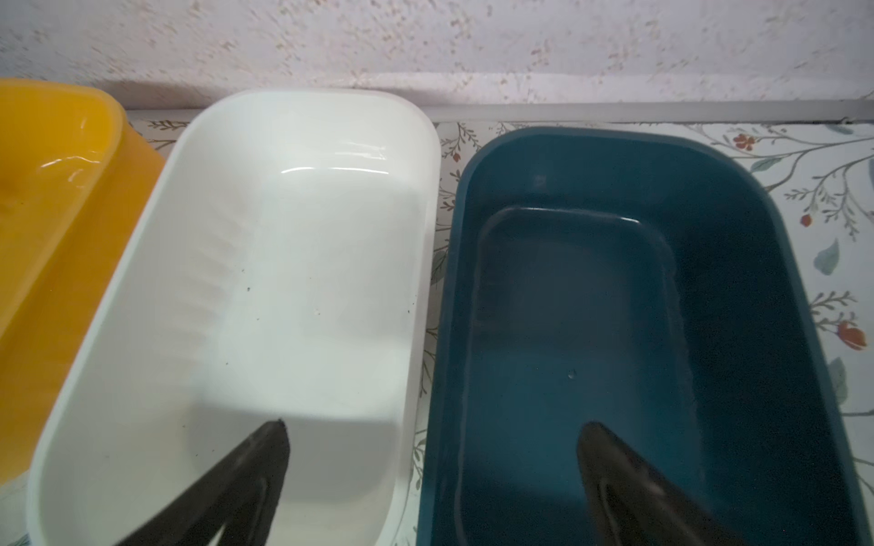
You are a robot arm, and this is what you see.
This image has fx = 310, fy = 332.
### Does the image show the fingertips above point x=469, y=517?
Yes.

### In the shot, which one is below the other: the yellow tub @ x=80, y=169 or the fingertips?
In the shot, the fingertips are below the yellow tub @ x=80, y=169.

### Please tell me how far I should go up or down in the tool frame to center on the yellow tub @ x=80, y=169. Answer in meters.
Shift 0.040 meters up.

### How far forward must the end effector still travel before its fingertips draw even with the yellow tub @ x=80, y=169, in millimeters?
210 millimeters or so.

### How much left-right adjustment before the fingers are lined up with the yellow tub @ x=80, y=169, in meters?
Something like 0.311 meters left.

